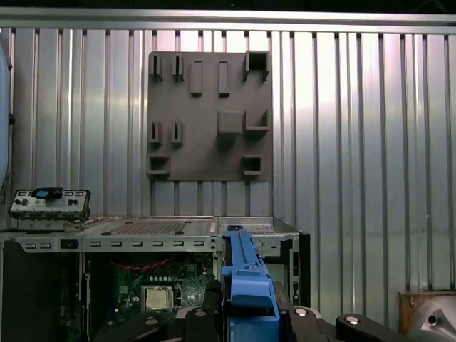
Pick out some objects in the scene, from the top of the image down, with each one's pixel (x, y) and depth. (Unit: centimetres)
- gray plastic mounting board: [210, 114]; 46.9 cm
- green motherboard: [124, 286]; 44.7 cm
- round silver metal part: [351, 320]; 10.4 cm

